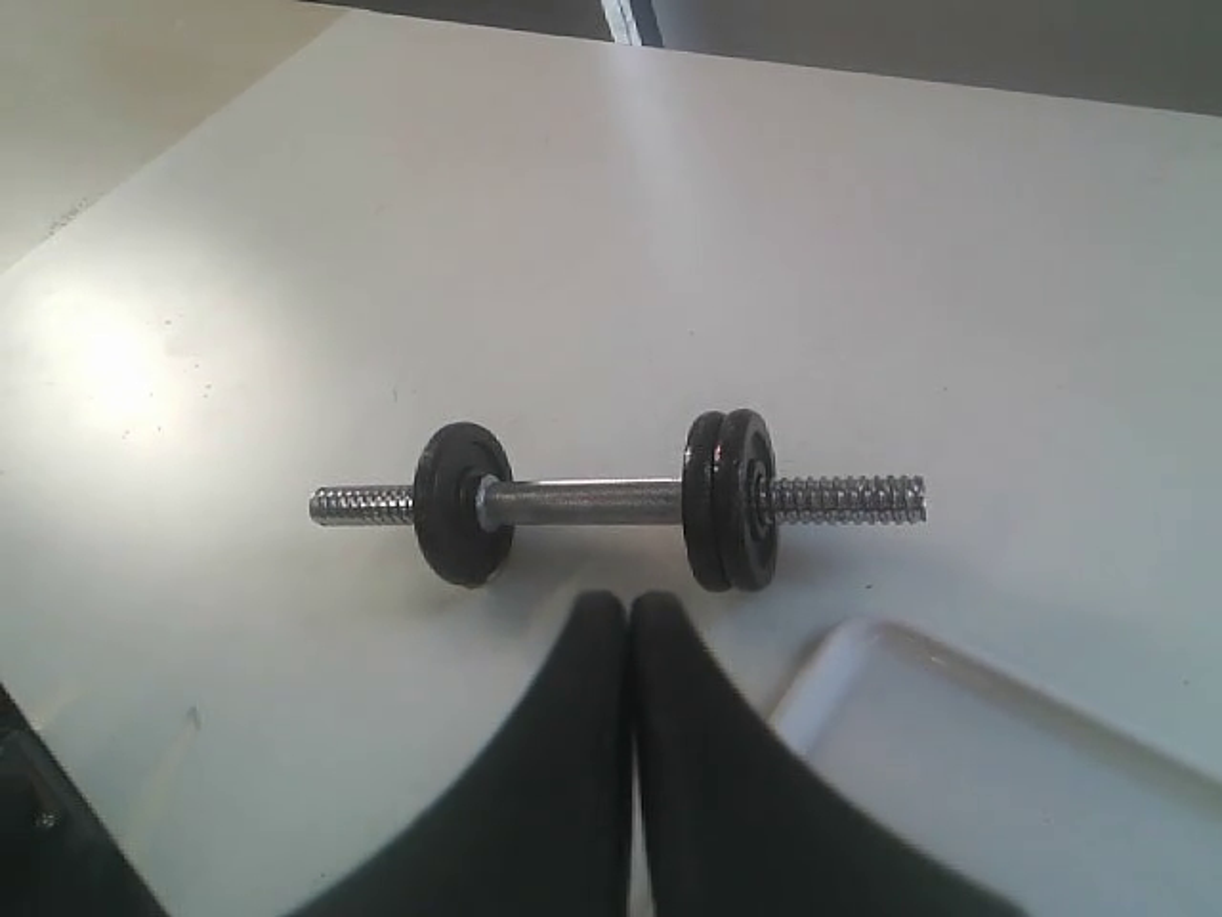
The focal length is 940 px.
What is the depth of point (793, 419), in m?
0.591
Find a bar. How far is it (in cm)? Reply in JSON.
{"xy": [585, 501], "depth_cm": 51.1}
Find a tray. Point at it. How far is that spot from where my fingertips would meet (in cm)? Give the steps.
Where the fingertips would meet: pixel (620, 680), depth ≈ 12.0 cm
Tray: pixel (995, 763), depth ≈ 42.6 cm
Forward = object depth - fingertip depth = 42.6 - 12.0 = 30.6 cm
Right of the fingertips ≈ 17.2 cm
Down from the fingertips ≈ 12.2 cm
Straight-line distance = √(forward² + right² + down²) = √(30.6² + 17.2² + 12.2²) = 37.2 cm
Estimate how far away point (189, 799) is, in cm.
53.2
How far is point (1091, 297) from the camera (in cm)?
59.5
